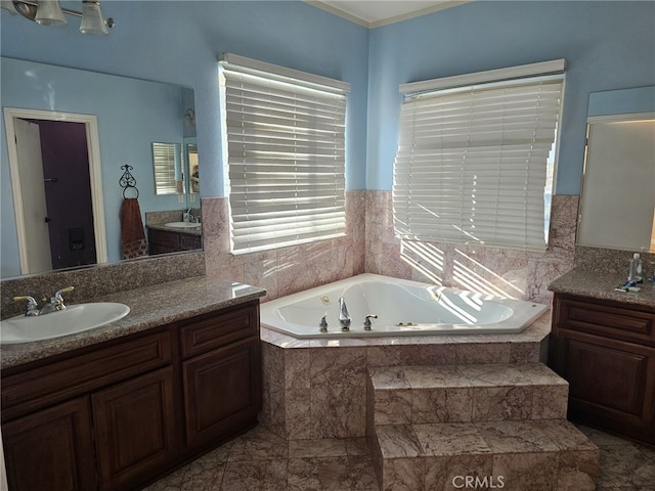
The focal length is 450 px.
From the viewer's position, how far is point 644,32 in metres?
2.67

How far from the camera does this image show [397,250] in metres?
3.95

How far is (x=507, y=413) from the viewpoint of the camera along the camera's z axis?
92.1 inches

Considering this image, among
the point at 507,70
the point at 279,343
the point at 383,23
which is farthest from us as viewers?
the point at 383,23

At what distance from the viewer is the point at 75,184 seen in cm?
223

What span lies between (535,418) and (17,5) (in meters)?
3.14

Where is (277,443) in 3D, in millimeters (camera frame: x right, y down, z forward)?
(-281, 1122, 2535)

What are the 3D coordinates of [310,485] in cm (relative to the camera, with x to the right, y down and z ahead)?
(-8, 118, 220)

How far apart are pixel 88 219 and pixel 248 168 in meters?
1.08

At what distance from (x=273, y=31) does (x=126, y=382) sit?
2.43m

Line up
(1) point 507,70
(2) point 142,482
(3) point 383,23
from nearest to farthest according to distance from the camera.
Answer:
(2) point 142,482, (1) point 507,70, (3) point 383,23

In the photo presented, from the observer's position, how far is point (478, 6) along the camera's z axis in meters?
3.27

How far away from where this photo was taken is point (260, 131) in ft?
10.1

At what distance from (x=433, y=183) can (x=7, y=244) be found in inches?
112

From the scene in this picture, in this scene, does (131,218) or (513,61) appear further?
(513,61)

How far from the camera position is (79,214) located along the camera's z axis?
7.43 ft

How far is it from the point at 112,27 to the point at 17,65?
1.63 ft

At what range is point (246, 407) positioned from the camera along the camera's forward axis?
254 cm

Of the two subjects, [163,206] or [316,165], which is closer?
[163,206]

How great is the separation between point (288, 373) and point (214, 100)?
173 cm

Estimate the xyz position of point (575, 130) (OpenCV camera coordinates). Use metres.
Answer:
(1.64, -0.76, 2.96)

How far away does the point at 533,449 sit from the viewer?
2.10 meters

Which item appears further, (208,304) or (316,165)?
(316,165)
